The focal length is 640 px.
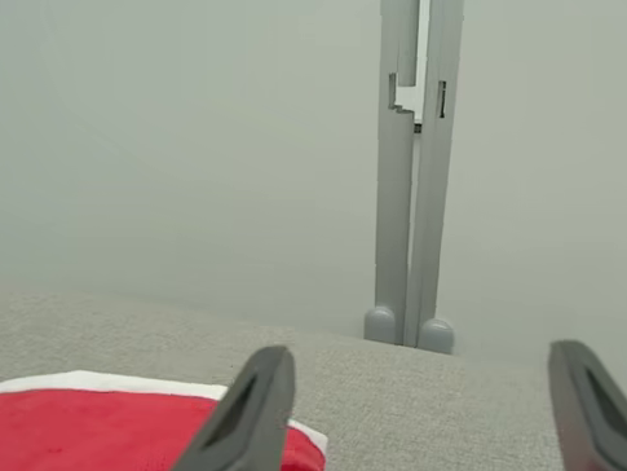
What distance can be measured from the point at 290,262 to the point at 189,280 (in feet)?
0.480

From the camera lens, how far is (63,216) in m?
0.878

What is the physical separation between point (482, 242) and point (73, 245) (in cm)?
54.2

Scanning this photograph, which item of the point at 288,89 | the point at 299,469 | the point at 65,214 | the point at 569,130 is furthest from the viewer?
the point at 65,214

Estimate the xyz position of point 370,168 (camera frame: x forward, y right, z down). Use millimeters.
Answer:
(709, 64, -72)

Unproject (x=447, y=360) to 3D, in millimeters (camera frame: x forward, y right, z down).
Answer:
(405, 88, 81)

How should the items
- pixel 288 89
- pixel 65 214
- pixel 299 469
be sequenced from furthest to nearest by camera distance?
pixel 65 214 > pixel 288 89 > pixel 299 469

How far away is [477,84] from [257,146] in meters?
0.257

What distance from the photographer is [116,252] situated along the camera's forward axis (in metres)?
0.869

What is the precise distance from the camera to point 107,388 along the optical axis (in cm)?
26.9

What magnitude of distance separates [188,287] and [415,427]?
56.2 cm

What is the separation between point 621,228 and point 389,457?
0.435m

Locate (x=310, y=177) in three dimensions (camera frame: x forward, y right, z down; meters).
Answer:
(0.737, -0.001, -0.064)

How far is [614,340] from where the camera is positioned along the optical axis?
65.3 cm

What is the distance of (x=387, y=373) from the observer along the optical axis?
1.276 ft

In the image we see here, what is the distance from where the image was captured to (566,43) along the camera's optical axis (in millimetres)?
589

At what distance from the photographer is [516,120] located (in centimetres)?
62.6

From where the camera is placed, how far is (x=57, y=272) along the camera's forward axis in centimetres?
91.2

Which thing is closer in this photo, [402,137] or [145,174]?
[402,137]

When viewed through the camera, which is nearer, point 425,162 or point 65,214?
point 425,162

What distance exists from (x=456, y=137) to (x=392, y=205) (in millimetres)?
106

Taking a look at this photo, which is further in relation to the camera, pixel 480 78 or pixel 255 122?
pixel 255 122

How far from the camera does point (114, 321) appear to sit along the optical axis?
18.00 inches
